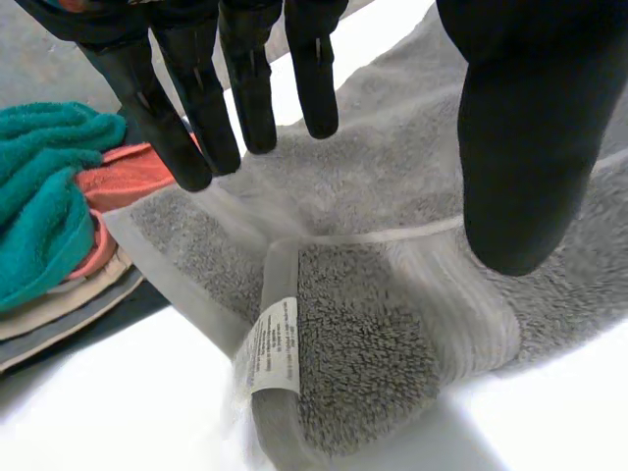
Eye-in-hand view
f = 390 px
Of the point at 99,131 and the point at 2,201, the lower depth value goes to the point at 2,201.
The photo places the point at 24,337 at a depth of 10.5 inches.
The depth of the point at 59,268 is 10.7 inches.
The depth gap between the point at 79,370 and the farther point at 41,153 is 1.6 inches.
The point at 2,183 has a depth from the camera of 10.5 inches.
